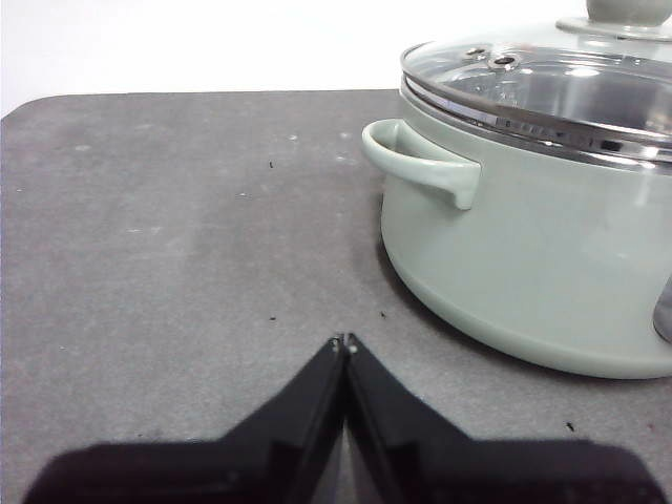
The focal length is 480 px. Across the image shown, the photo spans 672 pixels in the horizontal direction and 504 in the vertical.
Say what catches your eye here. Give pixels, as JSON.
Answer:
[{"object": "glass lid", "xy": [546, 80]}]

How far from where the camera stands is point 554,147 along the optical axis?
0.199m

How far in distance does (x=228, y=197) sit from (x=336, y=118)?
247mm

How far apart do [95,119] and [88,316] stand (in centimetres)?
40.3

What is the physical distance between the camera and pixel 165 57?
0.689 meters

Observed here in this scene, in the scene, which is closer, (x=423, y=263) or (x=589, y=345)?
(x=589, y=345)

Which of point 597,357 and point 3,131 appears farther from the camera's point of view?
point 3,131

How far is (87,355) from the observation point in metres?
0.276

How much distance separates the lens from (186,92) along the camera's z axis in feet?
2.339

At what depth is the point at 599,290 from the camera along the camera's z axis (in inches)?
8.57

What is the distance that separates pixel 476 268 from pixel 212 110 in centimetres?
50.8

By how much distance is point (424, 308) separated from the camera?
31.7 cm

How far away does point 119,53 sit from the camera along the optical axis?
0.676 m

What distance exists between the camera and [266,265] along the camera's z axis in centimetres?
35.4

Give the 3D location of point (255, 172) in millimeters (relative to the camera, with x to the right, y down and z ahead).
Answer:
(-90, -82, 486)

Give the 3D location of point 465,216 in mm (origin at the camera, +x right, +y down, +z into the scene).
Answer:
(61, -18, 238)

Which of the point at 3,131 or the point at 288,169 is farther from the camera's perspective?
the point at 3,131

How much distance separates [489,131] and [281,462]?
188mm
